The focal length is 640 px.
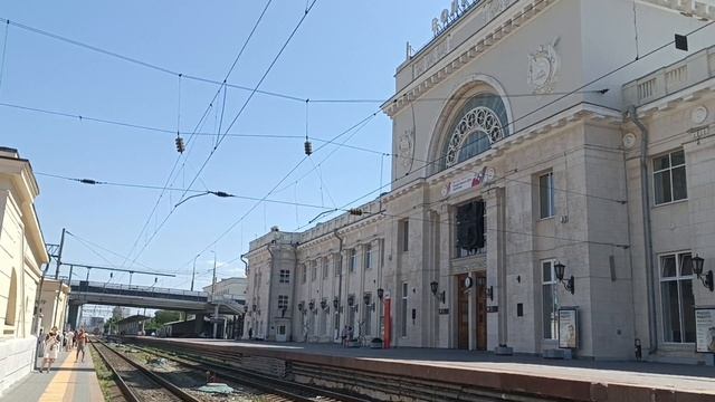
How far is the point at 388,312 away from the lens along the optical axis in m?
35.8

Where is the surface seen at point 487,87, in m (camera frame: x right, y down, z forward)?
(6.07, -5.29, 29.72)

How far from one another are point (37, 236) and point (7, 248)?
24.0ft

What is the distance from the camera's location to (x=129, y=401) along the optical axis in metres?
17.0

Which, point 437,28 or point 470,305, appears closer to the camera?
point 470,305

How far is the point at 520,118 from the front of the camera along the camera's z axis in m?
26.4

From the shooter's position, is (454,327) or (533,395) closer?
(533,395)

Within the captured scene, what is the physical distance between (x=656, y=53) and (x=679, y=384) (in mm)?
18536

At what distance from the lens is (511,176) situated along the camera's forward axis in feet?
86.4

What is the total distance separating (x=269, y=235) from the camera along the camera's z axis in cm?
6694

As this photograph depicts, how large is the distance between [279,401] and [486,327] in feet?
46.2

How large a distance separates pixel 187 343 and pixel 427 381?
34.7m

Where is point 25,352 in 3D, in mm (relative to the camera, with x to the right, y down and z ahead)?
(-10646, 4849, 20406)

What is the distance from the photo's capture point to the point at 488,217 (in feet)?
90.5

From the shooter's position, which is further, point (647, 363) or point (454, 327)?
point (454, 327)

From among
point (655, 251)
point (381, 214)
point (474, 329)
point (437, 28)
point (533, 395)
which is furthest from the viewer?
point (381, 214)

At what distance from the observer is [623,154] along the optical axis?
2323 centimetres

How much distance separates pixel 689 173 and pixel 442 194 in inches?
515

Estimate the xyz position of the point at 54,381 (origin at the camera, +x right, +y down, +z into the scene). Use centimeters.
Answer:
(-952, 566, 2000)

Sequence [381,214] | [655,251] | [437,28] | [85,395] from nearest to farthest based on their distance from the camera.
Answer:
[85,395] → [655,251] → [437,28] → [381,214]

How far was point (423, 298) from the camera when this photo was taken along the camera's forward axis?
32250 millimetres

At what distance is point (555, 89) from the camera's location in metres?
24.8

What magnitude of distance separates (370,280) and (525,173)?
22.4 meters
